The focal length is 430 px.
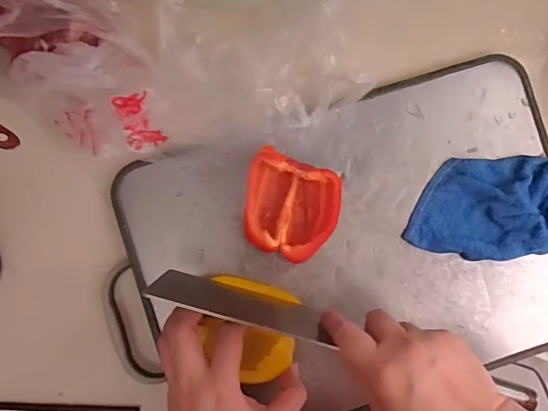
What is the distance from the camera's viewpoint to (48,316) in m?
0.44

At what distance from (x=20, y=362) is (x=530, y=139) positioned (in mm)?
554

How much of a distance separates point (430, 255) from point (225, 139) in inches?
8.85

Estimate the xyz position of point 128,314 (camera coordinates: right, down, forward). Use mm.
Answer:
(-142, 106, 428)

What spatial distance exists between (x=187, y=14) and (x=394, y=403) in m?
0.36

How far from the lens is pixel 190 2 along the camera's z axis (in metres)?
0.40

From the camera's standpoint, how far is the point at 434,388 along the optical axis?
0.909 feet

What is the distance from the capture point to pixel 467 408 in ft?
0.90

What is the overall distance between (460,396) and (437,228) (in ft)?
0.57

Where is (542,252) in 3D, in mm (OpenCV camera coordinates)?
(258, 45, 408)

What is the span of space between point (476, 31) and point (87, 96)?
40.5cm

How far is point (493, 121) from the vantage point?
0.42 metres

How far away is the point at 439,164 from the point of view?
0.42 metres

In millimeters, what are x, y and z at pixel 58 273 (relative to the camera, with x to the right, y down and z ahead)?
(-216, 68, 442)

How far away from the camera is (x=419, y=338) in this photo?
0.975 feet

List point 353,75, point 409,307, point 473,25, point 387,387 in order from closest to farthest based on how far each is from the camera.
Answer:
point 387,387 < point 353,75 < point 409,307 < point 473,25

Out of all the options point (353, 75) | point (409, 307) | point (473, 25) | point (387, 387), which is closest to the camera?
point (387, 387)

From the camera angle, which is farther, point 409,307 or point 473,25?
point 473,25

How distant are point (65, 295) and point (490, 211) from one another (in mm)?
426

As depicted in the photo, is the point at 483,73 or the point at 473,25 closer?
the point at 483,73

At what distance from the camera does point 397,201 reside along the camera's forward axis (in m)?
0.42

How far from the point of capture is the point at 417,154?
1.380 ft
